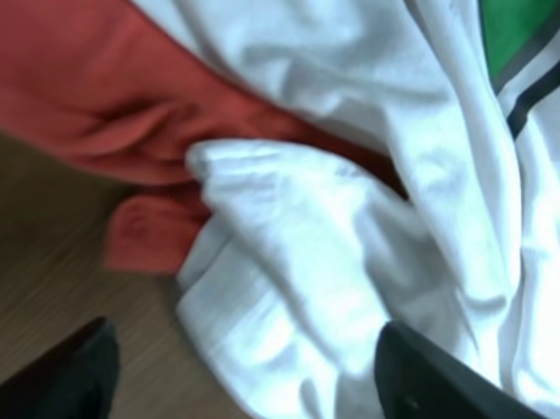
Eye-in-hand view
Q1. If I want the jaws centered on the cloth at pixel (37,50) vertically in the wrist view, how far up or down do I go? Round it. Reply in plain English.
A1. 5 cm up in the tool frame.

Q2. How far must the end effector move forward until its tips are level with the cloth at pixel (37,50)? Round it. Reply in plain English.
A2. 7 cm forward.

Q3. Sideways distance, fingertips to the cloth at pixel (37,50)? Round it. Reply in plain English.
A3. Best guess: 7 cm to the left.

